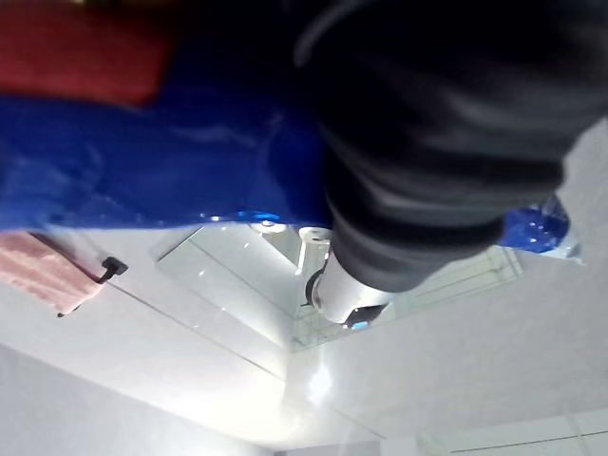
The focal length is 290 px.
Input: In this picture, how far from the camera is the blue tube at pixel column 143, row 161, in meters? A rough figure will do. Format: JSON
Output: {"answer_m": 0.06}
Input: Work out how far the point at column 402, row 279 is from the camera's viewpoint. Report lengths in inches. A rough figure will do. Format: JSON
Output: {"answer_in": 3}
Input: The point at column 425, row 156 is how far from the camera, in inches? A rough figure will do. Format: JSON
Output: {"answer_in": 2}
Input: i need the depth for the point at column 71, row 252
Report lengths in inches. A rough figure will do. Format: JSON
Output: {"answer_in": 31}
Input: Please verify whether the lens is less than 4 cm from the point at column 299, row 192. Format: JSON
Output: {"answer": false}
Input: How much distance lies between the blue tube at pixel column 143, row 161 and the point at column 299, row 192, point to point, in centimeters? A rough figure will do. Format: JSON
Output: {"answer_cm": 3}
